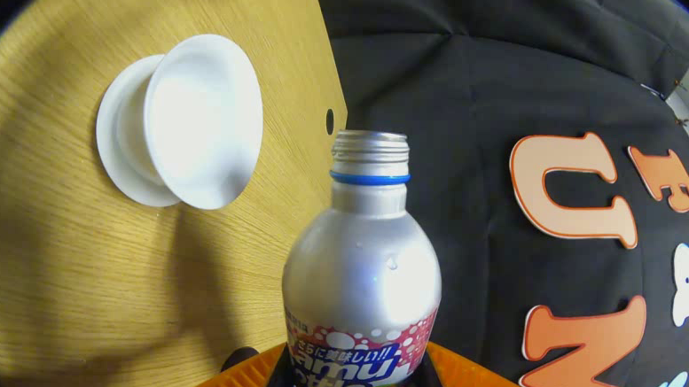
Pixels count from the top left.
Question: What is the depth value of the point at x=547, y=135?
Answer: 49.4cm

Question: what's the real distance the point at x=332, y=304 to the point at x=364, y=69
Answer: 70.6cm

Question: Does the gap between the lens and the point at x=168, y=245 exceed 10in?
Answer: no

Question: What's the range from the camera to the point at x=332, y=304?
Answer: 8.3cm

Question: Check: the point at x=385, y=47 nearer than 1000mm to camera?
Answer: yes

